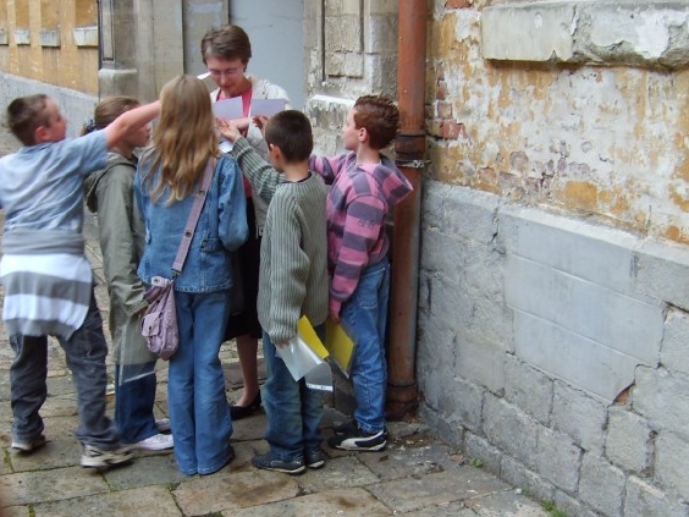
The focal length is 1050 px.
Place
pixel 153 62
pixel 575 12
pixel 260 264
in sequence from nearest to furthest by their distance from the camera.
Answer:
pixel 575 12 → pixel 260 264 → pixel 153 62

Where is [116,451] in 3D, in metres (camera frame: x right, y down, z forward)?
(-1.03, 0.87, 4.66)

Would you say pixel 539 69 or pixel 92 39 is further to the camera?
pixel 92 39

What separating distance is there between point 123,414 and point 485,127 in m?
2.11

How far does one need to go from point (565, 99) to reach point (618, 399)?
1134mm

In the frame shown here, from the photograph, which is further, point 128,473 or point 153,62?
point 153,62

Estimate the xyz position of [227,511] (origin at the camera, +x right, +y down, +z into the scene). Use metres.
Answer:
(-0.47, 1.02, 4.21)

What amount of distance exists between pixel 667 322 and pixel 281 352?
5.26 ft

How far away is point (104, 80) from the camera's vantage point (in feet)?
32.4

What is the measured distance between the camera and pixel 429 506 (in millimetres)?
4254

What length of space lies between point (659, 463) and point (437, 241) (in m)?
1.61

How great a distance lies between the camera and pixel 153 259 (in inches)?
175

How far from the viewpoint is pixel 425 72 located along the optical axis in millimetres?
4911

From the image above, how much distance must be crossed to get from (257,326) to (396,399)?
77cm

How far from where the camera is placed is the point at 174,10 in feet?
30.1

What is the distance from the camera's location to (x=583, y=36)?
3.80 metres

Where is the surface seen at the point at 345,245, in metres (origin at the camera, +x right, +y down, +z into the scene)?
(0.00, -0.06, 4.68)

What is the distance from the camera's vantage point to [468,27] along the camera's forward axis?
15.1 feet

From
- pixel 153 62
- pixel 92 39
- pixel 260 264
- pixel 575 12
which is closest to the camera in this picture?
pixel 575 12

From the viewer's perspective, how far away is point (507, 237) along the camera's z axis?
436 centimetres

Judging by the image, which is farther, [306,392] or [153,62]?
[153,62]

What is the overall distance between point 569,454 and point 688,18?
1.68m

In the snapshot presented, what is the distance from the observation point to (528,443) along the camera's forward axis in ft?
14.2
